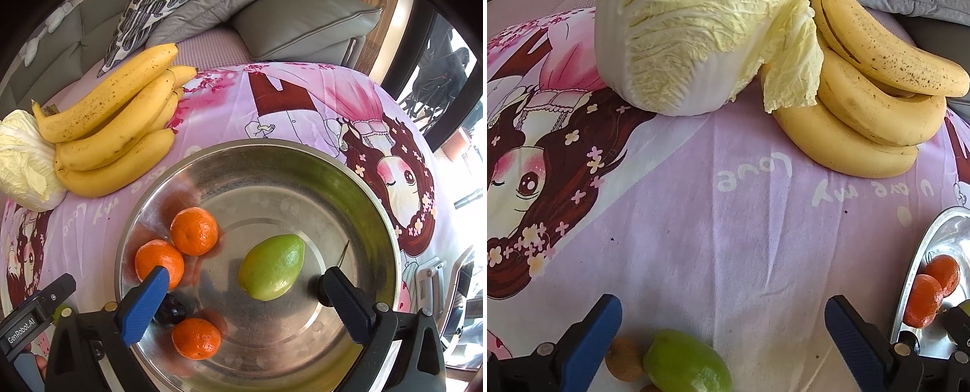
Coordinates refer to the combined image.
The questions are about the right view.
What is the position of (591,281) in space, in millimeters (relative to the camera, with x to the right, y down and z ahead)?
(-83, 49, 125)

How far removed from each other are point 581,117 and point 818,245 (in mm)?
198

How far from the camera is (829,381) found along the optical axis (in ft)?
0.38

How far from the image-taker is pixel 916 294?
0.396 ft

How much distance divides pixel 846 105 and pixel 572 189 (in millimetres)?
185

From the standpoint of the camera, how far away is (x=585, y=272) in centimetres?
12.6

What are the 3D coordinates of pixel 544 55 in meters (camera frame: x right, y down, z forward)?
(-0.205, -0.171, 0.189)

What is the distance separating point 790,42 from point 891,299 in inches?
6.97

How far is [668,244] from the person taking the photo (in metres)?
0.14

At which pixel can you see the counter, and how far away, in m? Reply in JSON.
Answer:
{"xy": [723, 232], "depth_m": 0.144}

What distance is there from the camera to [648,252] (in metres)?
0.14

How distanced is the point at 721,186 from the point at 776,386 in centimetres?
13.2

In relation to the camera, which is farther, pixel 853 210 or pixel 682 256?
pixel 853 210

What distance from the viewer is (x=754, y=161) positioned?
0.16 metres

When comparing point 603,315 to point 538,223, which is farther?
point 538,223

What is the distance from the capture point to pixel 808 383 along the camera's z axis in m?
0.12

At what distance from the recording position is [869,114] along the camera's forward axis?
13.1cm

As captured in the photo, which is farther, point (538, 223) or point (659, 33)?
point (538, 223)
